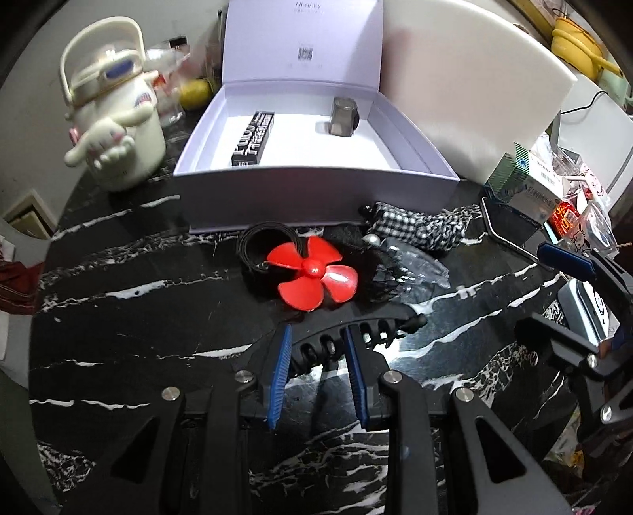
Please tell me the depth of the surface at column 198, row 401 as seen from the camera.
Approximately 7 cm
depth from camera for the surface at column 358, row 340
Approximately 10 cm
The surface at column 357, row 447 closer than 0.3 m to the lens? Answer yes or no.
Yes
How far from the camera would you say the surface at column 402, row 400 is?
Approximately 6 cm
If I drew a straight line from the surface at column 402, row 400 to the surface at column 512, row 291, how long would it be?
Approximately 21 cm
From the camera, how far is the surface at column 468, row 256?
Approximately 20 cm
